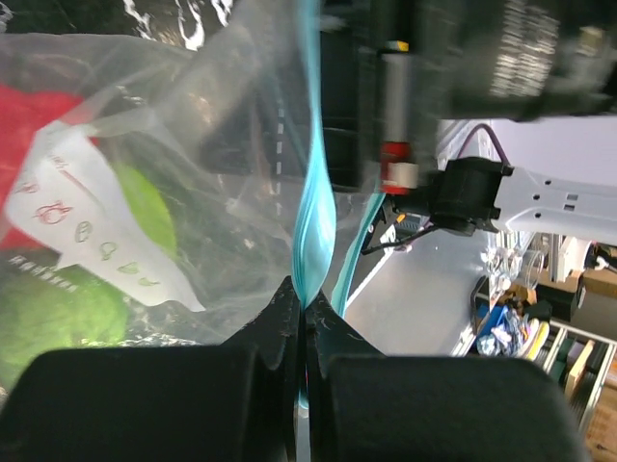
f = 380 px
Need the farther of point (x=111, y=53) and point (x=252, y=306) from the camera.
Point (x=252, y=306).

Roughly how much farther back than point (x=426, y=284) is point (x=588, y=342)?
292.7 cm.

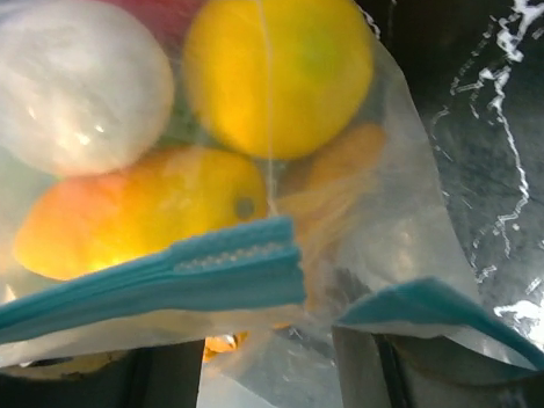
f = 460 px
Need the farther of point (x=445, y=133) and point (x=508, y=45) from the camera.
Point (x=445, y=133).

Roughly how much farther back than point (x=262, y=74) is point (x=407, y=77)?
5.3 cm.

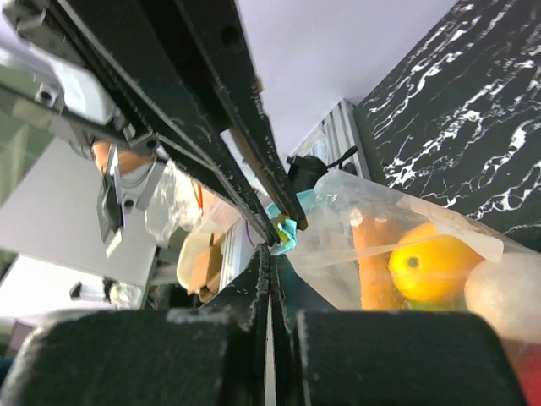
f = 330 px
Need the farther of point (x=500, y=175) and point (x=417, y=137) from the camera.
Point (x=417, y=137).

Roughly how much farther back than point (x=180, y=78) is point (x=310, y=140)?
70.5 cm.

